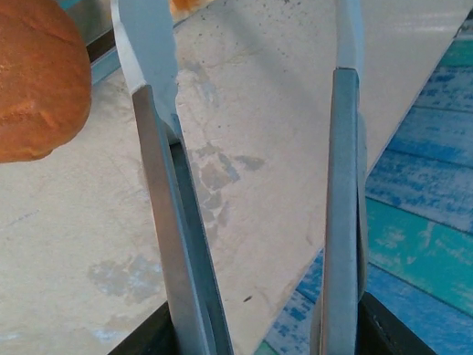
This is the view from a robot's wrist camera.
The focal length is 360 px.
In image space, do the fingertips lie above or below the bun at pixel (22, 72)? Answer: Below.
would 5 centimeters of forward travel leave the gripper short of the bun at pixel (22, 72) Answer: Yes.
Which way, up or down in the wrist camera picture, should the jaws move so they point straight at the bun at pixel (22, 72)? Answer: Up.
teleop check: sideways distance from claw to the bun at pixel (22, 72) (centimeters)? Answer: 11.3 centimeters to the left.
